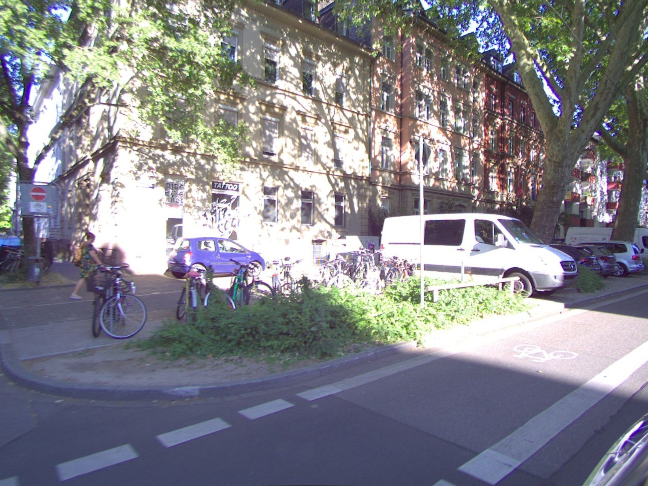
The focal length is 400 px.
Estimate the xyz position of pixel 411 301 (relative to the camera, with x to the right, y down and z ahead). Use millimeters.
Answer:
(1792, 1145, 8335)

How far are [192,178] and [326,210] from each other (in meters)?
7.87

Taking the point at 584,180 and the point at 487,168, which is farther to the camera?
the point at 584,180

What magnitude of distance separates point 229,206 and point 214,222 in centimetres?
108

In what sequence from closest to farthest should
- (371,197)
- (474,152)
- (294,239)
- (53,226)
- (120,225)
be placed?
(120,225) < (294,239) < (371,197) < (53,226) < (474,152)

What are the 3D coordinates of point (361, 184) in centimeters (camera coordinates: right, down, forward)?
(226, -342, 2425)

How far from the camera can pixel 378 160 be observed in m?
25.2

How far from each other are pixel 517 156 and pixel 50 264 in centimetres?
3726

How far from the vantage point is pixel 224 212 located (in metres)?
18.5

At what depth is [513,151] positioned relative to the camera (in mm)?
37448

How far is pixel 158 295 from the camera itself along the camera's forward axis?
33.3 feet

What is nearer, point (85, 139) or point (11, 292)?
point (11, 292)

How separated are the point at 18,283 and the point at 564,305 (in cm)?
1520

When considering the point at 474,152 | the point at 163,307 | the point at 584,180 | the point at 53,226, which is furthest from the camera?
the point at 584,180

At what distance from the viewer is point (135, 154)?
15.6 m

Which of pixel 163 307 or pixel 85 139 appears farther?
pixel 85 139

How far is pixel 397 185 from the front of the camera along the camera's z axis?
26.3m

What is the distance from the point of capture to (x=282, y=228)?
20.3 m

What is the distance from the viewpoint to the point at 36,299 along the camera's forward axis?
9.53 m

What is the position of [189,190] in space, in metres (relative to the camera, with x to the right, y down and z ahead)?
(-5.79, -2.17, 17.09)

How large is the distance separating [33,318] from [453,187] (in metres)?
27.5

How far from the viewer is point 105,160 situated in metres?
17.0

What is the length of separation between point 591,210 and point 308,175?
47421mm
